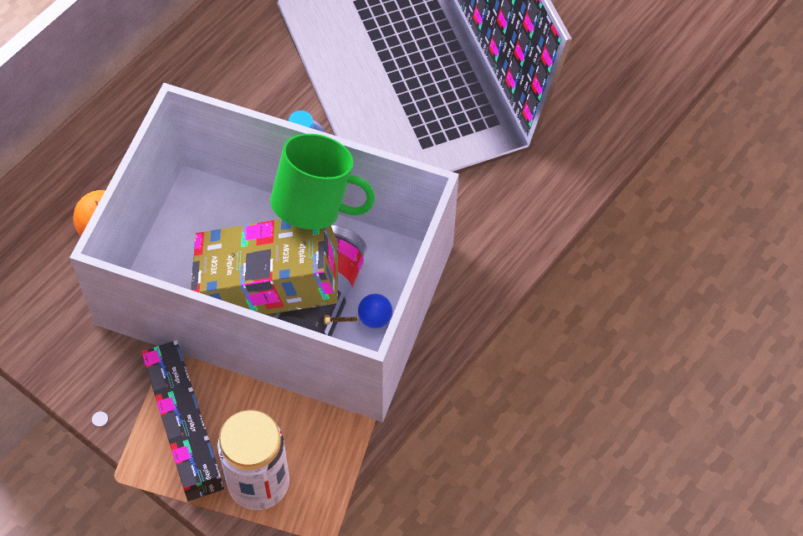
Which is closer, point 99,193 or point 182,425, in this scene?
point 182,425

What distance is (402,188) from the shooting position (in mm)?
1821

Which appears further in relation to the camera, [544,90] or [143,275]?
[544,90]

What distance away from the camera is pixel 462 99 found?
2.010 m

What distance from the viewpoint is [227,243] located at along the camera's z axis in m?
1.788

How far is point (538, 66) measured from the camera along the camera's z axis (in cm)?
188.6

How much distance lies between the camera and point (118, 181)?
5.762 ft

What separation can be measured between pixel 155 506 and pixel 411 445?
1.419ft

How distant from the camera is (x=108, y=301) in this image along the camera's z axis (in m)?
1.777

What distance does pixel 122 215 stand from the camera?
180.3 cm

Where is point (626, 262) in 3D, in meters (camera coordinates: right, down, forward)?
(0.402, -0.010, 2.679)

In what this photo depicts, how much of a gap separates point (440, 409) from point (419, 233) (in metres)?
0.700

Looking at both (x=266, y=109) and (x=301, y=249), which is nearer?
(x=301, y=249)

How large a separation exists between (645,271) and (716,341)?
178 millimetres

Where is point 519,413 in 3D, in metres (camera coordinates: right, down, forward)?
(0.199, 0.246, 2.536)

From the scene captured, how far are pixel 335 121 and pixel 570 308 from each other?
0.794m

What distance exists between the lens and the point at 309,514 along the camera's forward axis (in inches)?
68.44
